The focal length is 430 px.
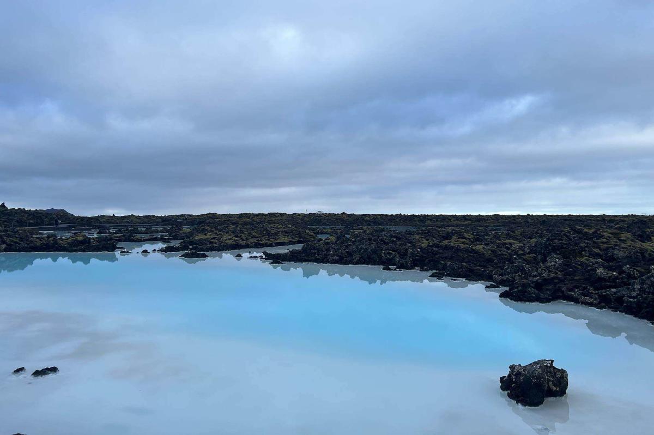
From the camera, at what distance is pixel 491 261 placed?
2606 centimetres

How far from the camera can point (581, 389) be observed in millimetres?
8906

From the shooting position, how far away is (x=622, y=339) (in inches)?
489

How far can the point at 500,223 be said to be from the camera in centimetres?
7494

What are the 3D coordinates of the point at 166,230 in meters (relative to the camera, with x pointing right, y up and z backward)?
(-24.83, -1.98, -66.94)

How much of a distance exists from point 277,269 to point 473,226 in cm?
4780

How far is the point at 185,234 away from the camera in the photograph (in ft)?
175

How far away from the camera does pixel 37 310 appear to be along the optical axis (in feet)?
53.5

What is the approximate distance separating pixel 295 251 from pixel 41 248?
1018 inches

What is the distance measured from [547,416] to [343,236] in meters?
31.5

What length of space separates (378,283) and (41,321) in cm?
1483

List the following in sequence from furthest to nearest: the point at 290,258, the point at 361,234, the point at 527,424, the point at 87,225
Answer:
the point at 87,225 > the point at 361,234 > the point at 290,258 > the point at 527,424

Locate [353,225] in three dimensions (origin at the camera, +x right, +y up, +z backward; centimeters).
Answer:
(473, -141, -7744)

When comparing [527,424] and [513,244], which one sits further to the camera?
[513,244]

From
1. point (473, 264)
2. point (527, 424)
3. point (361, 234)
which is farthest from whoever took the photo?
point (361, 234)

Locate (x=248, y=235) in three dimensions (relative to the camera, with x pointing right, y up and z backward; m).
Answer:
(-8.75, -1.98, -48.41)

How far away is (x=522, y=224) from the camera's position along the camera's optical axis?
70.4 meters

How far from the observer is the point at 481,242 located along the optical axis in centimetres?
3344

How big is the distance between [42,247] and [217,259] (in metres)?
19.4

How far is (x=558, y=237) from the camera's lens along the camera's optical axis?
25.8 meters

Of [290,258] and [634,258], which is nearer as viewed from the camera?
[634,258]

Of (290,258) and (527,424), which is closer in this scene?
(527,424)

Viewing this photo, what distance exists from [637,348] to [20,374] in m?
15.3
